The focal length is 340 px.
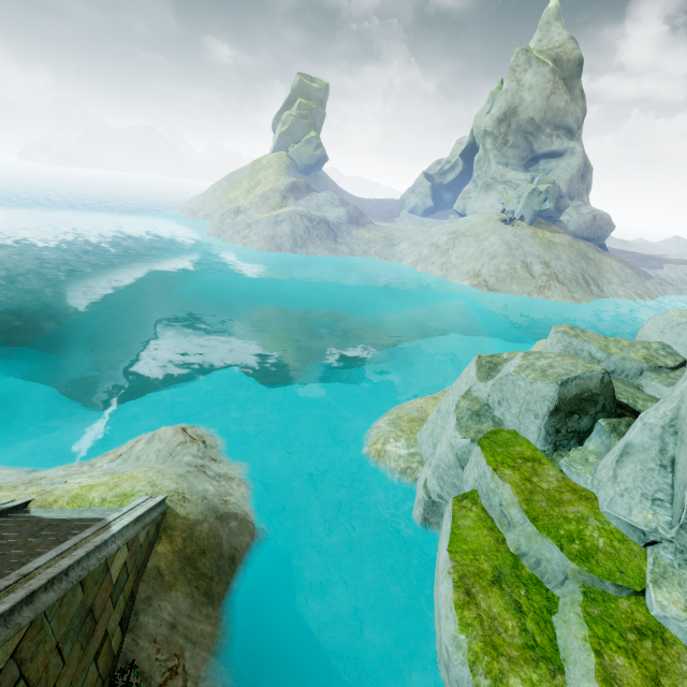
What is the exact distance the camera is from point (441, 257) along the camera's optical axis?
131 feet

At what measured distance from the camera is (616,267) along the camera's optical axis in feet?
139

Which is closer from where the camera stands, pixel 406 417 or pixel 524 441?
pixel 524 441

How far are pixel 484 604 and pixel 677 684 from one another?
2236 mm

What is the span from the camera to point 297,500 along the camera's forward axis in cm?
1015

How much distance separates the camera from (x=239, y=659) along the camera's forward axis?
6.51 metres

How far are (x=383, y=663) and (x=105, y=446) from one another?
9.81 metres

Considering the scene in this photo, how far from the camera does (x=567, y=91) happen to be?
45.1 m

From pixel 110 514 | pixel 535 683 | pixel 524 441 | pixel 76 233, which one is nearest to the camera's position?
pixel 535 683

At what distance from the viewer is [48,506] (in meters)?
7.01

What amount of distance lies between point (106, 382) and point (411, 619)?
24.5 meters

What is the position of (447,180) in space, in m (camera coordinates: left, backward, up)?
(-19.75, -65.50, 31.01)

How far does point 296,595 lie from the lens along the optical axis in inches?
310

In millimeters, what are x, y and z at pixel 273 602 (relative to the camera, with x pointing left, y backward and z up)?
(1560, -7621, -5752)

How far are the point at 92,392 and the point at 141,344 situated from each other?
40.3ft

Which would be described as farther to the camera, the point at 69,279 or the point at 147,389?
the point at 69,279

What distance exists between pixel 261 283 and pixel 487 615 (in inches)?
1419

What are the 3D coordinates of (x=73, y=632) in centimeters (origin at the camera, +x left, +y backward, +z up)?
(320, -407, -342)

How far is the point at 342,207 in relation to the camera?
5016cm

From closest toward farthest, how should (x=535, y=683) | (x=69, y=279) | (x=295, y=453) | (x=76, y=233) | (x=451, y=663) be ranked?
(x=535, y=683) → (x=451, y=663) → (x=295, y=453) → (x=69, y=279) → (x=76, y=233)

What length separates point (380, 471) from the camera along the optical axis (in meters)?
11.0

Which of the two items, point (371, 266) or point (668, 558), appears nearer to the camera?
point (668, 558)

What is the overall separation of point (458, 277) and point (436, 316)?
6326mm
